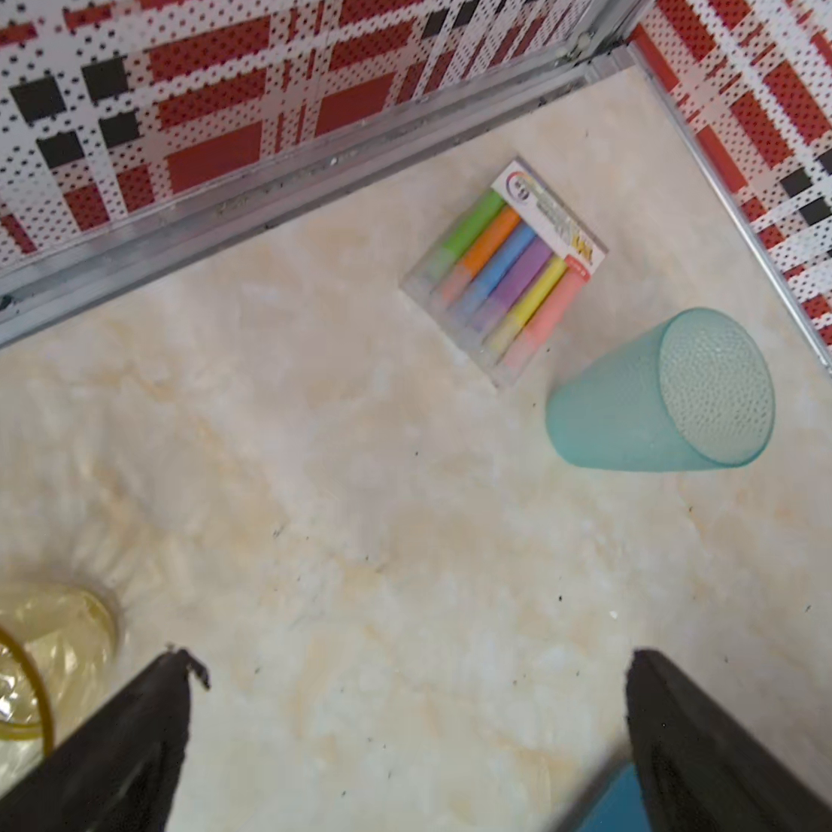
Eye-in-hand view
How far away from the fingertips is the teal cup at column 672, row 402, in inches? Answer: It's 8.1in.
